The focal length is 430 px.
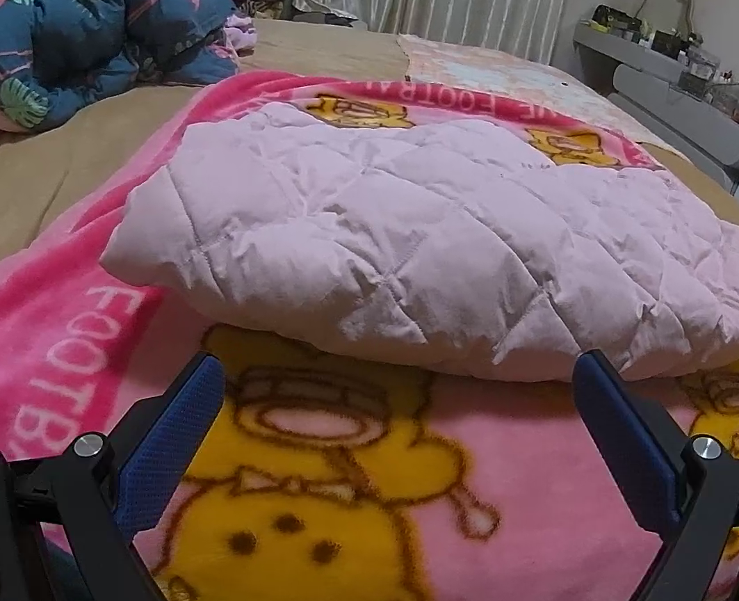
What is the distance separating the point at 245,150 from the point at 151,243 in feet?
0.347

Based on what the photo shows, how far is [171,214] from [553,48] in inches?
123.75

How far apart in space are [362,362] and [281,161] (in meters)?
0.156

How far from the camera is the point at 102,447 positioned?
7.0 cm

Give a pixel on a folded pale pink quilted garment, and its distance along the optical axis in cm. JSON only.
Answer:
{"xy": [445, 242], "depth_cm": 24.1}

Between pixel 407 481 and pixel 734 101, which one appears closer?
pixel 407 481

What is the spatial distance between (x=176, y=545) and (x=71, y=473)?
167mm

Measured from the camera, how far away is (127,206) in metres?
0.221

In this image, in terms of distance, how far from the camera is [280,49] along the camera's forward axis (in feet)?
3.593

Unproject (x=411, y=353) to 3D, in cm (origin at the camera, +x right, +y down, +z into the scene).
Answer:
(2.4, 3.0, 24.5)

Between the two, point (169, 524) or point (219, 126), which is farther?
point (219, 126)

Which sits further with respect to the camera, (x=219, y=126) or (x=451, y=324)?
(x=219, y=126)

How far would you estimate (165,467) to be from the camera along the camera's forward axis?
0.084 metres

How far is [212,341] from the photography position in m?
0.284

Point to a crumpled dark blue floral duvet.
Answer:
[49,26]

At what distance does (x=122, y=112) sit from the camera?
24.88 inches

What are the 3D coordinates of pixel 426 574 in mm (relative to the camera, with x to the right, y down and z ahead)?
(28, 151, 197)

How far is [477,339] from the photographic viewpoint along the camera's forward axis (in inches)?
9.52

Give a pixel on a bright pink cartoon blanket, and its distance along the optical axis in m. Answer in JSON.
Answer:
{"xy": [341, 520], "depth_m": 0.215}

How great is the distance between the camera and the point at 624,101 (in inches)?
75.88
